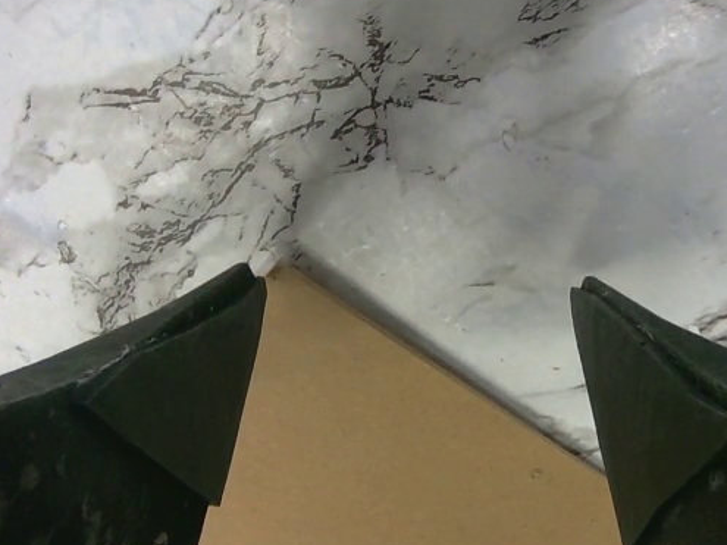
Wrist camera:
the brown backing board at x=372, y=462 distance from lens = 20 cm
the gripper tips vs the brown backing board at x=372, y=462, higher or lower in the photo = higher
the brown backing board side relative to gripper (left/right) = left
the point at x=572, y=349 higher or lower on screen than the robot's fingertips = lower
